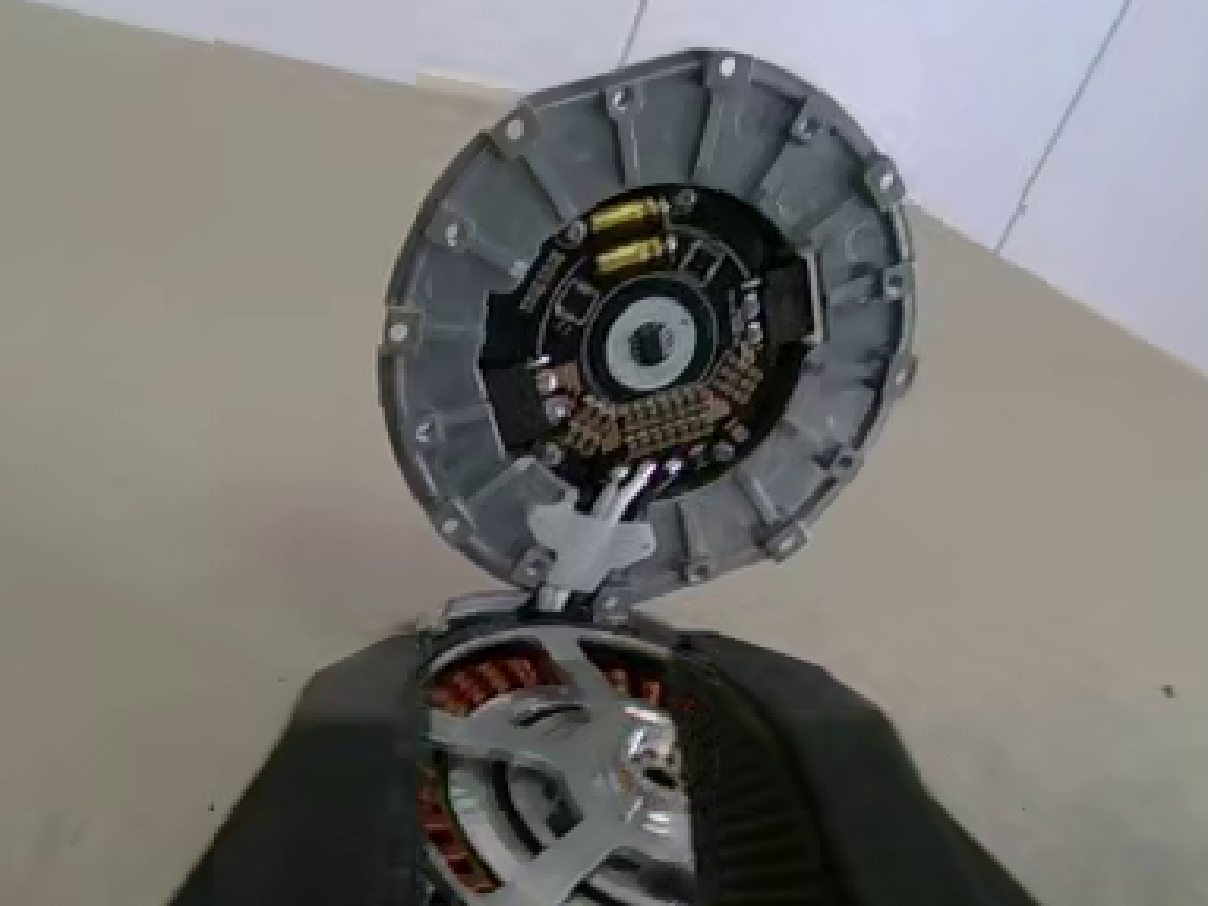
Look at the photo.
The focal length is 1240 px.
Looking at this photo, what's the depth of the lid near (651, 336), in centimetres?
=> Its depth is about 20.4 cm.
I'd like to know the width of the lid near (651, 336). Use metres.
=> Roughly 0.090 m.
